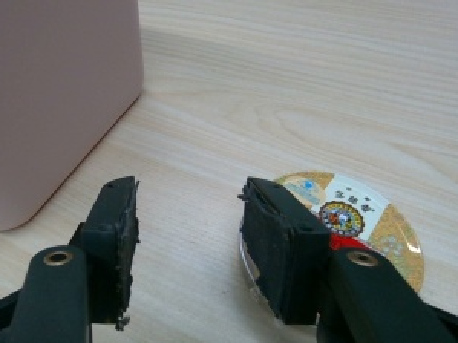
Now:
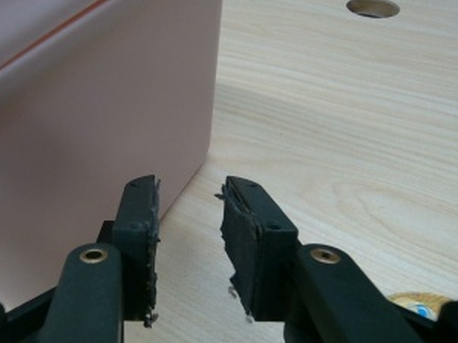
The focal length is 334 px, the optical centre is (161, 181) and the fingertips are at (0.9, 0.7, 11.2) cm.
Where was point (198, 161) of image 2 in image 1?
[133, 95]
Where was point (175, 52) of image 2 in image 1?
out of view
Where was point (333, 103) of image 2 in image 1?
[261, 43]
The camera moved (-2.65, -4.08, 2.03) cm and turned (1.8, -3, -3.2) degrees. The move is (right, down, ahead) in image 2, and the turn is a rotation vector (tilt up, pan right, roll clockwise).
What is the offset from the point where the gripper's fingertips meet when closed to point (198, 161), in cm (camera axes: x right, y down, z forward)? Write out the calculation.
Match in image 1: (133, 95)
Lens distortion: small
With the camera's turn undone = (133, 95) rotated by (-1.8, 3, 3.2) degrees = (155, 105)
Disparity in y = 105 - 161 = -56 px
Pixels from centre = 105 - 181 = -76 px
Depth = (focal length * move down - pixels from centre * move ahead) / disparity = (334 * (-4.08) - (-76) * 2.03) / (-56) = (-1362.72 - (-154.28)) / (-56) = -1208.44 / (-56) = 21.6 cm
Right of the camera = (x - centre x) * depth / focal length = (198 - 161) * 21.6 / 334 = 2.4 cm
Down from the camera = (y - centre y) * depth / focal length = (161 - 181) * 21.6 / 334 = -1.3 cm
From the fingertips = (right, down, depth) - fingertips = (2.4, -1.3, 21.6) - (0.9, 0.7, 11.2) = (1.5, -2.0, 10.4) cm
Between the fingers? no
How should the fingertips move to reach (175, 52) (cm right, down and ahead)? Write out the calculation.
Match in image 1: out of view, so can't triangulate
Depth ~ 12.5 cm
Right of the camera = (x - centre x) * depth / focal length = (175 - 161) * 12.5 / 334 = 0.5 cm
Down from the camera = (y - centre y) * depth / focal length = (52 - 181) * 12.5 / 334 = -4.8 cm
From the fingertips = (right, down, depth) - fingertips = (0.5, -4.8, 12.5) - (0.9, 0.7, 11.2) = (-0.4, -5.5, 1.3) cm
Between the fingers? no
